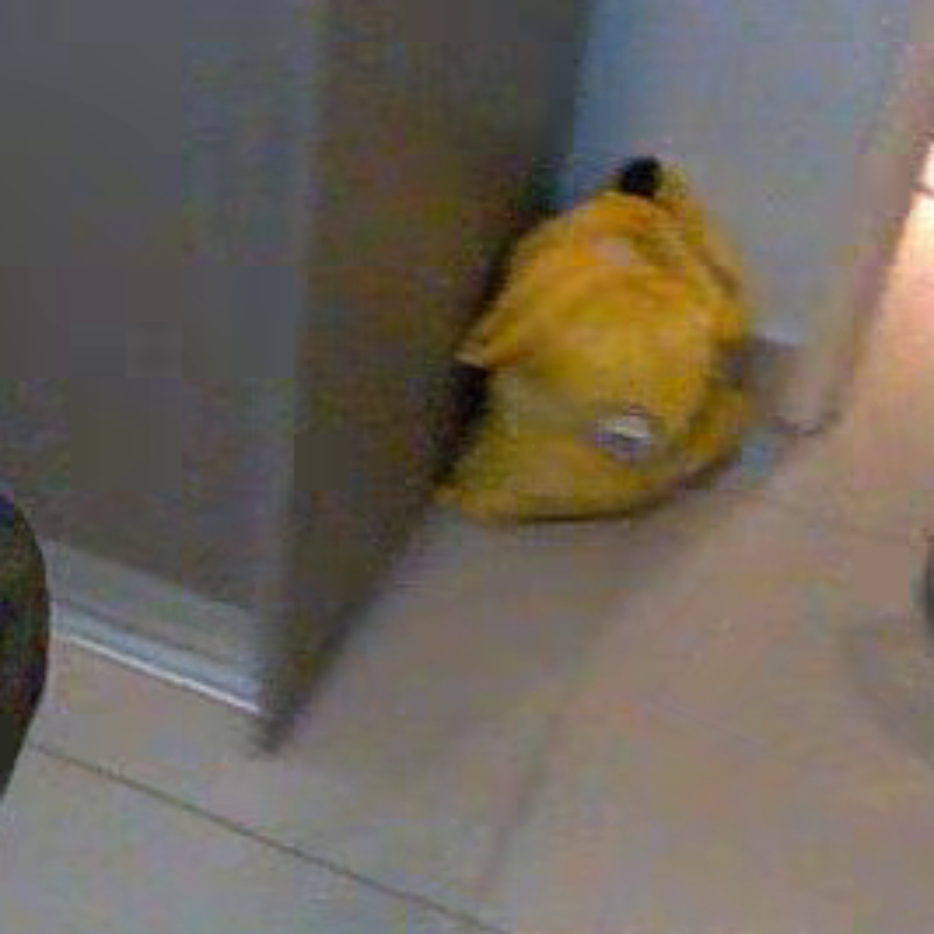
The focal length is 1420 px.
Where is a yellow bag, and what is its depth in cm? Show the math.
Position in the image: (610, 330)
Edge pixels: (594, 197), (594, 512)
Size in pixels = 512 − 197 = 315 px
Physical size ≈ 25.0 cm
Depth = focal length × physical size ÷ size in pixels = 1420 × 25.0 ÷ 315 = 112.7 cm
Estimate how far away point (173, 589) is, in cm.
104.5
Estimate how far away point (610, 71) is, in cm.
117.7
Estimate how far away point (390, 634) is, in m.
1.064
